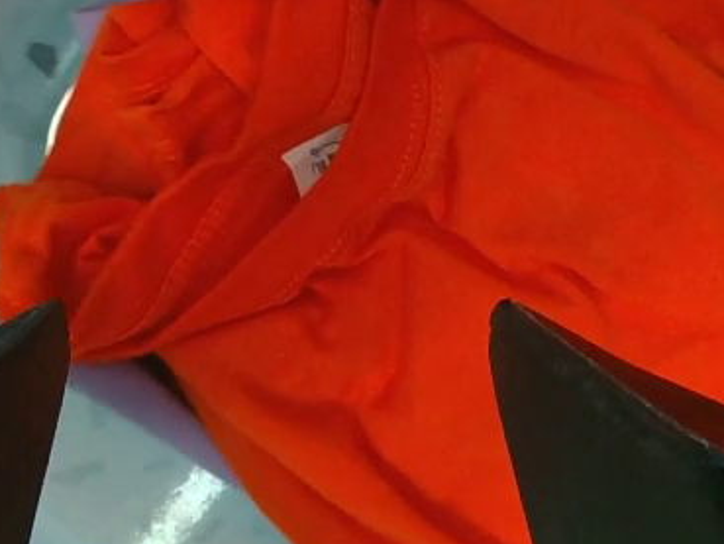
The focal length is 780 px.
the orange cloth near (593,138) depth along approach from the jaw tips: 0.064 meters
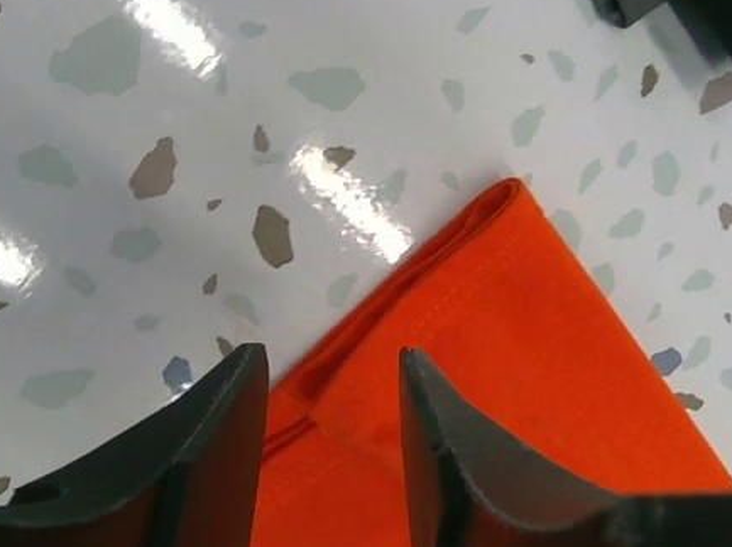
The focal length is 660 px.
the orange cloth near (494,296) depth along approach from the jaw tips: 0.061 meters
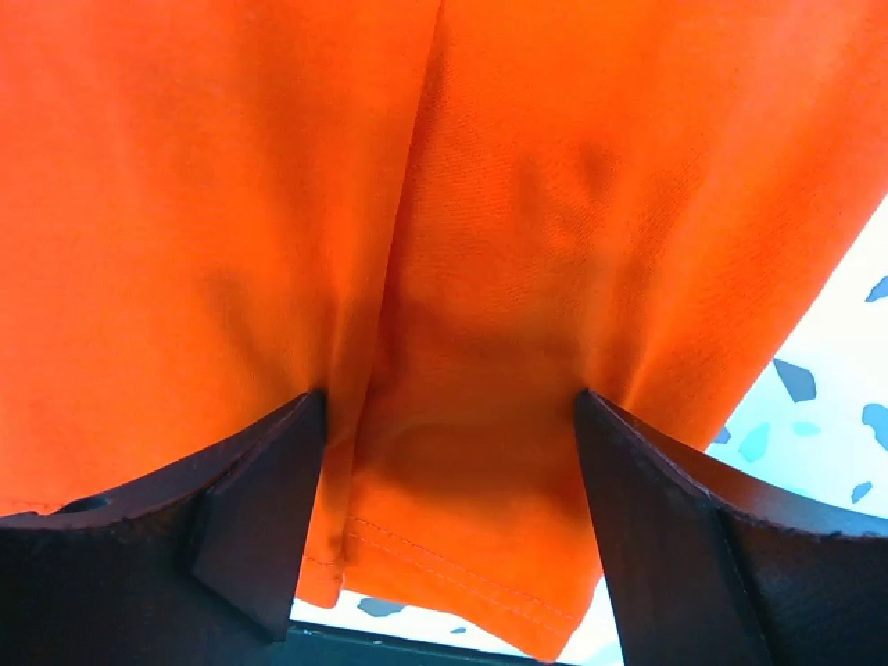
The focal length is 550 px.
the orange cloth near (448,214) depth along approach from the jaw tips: 0.018 meters
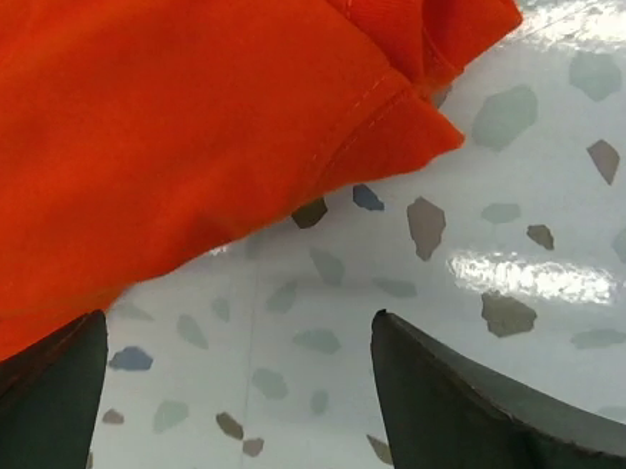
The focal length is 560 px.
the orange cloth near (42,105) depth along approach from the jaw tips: 0.053 meters
